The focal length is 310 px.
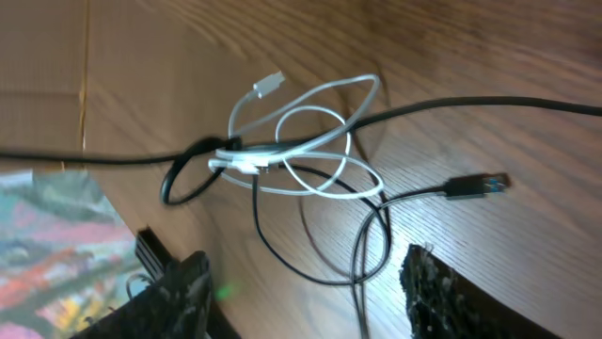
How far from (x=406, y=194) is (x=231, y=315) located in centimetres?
33.8

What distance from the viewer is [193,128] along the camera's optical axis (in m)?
0.455

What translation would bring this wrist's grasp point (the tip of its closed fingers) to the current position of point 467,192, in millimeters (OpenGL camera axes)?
(129, 16, -136)

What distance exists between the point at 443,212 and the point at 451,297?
0.199 meters

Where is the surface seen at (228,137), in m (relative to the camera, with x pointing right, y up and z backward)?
(-0.093, 0.041, -0.406)

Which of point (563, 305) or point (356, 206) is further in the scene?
point (356, 206)

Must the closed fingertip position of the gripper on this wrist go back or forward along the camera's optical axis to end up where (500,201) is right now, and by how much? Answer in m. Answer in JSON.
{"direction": "forward", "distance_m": 0.126}

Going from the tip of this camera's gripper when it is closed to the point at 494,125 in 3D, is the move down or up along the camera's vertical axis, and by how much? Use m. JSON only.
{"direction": "up", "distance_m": 0.065}

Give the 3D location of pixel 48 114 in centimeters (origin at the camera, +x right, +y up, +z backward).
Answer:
(-57.7, 12.3, -69.8)

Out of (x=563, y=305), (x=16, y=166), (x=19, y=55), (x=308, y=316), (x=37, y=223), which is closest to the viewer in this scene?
(x=563, y=305)

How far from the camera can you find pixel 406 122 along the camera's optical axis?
0.840 feet

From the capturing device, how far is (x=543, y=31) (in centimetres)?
19.4

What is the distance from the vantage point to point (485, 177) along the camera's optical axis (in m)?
0.225

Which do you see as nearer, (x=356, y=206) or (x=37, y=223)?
(x=356, y=206)

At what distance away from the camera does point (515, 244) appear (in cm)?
21.8

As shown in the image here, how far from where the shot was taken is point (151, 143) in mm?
543

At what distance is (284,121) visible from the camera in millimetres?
341

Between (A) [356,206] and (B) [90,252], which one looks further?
(B) [90,252]

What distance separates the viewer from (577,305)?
201 mm

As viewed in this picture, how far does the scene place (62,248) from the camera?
902mm

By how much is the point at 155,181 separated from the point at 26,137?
40.2 cm

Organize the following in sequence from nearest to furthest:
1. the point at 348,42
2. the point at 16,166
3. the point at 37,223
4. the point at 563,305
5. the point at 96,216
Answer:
the point at 563,305 < the point at 348,42 < the point at 16,166 < the point at 37,223 < the point at 96,216

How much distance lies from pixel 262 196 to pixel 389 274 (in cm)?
17.3

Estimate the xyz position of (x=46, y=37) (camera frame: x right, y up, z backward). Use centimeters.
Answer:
(-52.0, 27.0, -62.5)

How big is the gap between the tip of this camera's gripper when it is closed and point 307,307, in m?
0.292

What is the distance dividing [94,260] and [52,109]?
546 millimetres

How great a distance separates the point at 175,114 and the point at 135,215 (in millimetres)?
275
